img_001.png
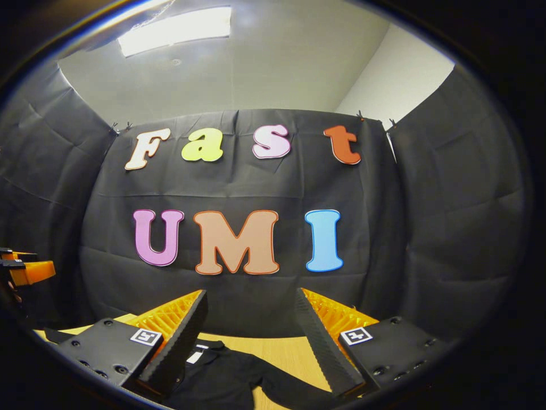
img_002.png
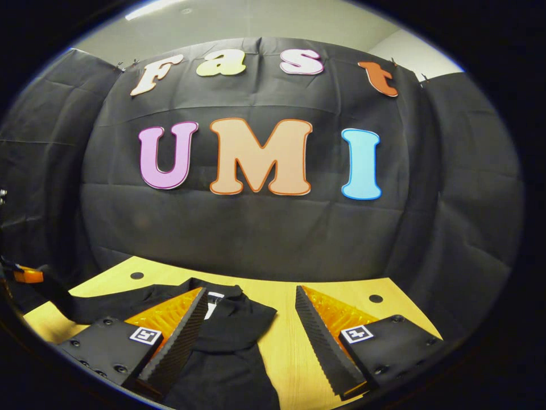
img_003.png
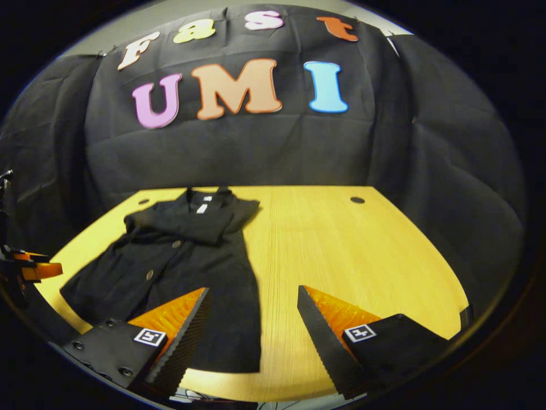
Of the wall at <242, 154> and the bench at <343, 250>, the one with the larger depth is the wall.
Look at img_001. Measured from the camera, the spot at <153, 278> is 64 centimeters away.
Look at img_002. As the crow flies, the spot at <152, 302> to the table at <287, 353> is 39 centimeters.
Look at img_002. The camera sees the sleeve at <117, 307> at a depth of 29 centimeters.
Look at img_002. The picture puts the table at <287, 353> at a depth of 26 centimeters.
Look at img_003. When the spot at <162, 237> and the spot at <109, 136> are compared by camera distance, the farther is the spot at <109, 136>.
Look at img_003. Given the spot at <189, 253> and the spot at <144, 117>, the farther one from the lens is the spot at <144, 117>.
